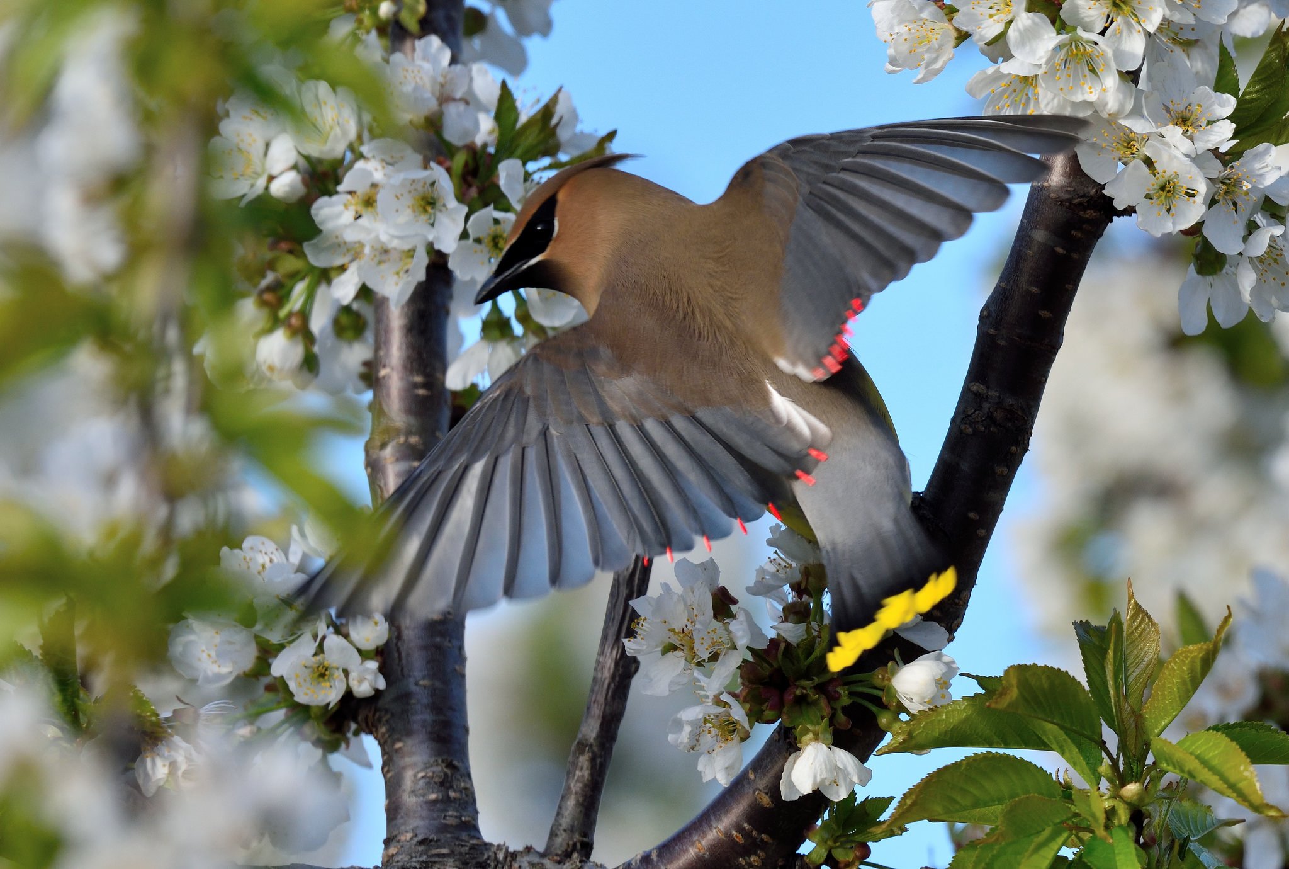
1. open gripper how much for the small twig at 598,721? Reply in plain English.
Width-wise, the small twig at 598,721 comes in at 1.0 centimeters.
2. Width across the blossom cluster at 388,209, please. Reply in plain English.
From the image, the width of the blossom cluster at 388,209 is estimated at 11.0 centimeters.
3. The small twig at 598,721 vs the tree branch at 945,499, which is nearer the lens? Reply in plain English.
When the small twig at 598,721 and the tree branch at 945,499 are compared by distance to the camera, the closer is the tree branch.
